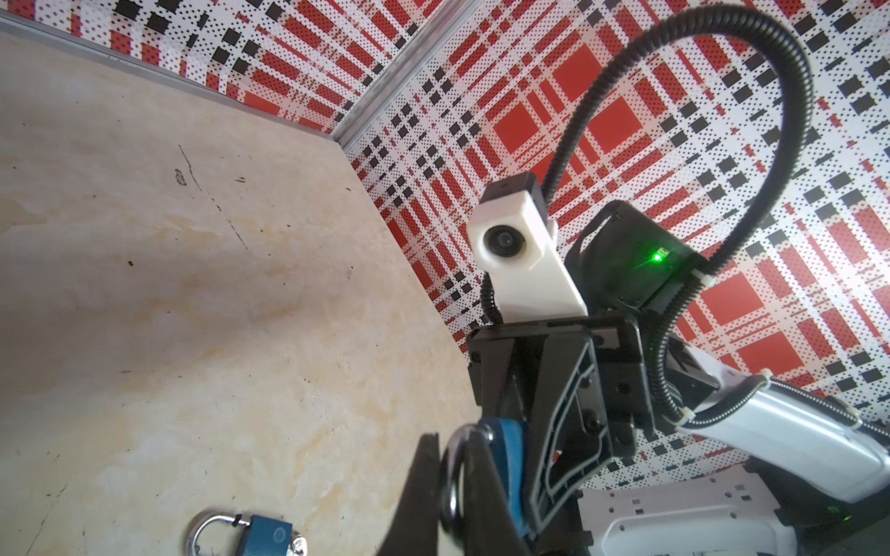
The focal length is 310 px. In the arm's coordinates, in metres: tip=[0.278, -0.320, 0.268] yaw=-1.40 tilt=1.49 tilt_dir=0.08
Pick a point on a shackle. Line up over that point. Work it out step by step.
Shackle: at (452, 481)
Spot straight below the gripper: below the picture
Offset right in the picture ≈ -0.009 m
Offset up in the picture ≈ -0.012 m (measured in the arm's xy plane; from this camera angle, the point appears above the landing spot)
Picture right, in the arm's axes = (cos(yaw), sin(yaw)) = (cos(-1.40), sin(-1.40)) = (0.170, -0.985)
Picture up, in the arm's axes = (-sin(yaw), cos(yaw)) = (0.985, 0.170)
Move = offset right × picture right + offset up × picture up = -0.009 × (0.170, -0.985) + (-0.012) × (0.985, 0.170) = (-0.013, 0.007) m
Target = tip + move = (0.278, -0.320) + (-0.013, 0.007) = (0.265, -0.313) m
Length of the move = √((-0.013)² + 0.007²) = 0.015 m
Lined up before moving (within 0.02 m)? 0.015 < 0.02, so yes
